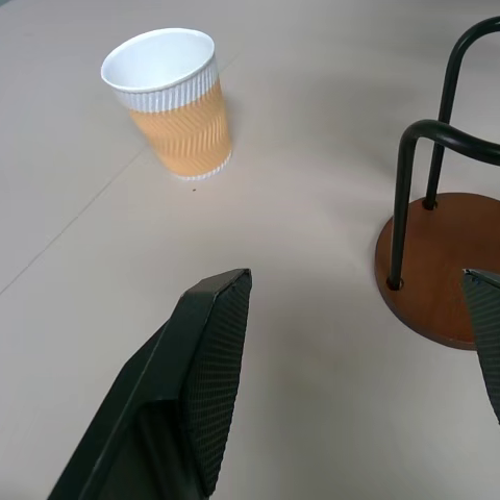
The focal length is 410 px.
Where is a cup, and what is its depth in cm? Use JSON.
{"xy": [161, 73], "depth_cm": 30.7}
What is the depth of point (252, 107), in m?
0.37
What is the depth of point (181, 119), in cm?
27.2
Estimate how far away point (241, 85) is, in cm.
39.5
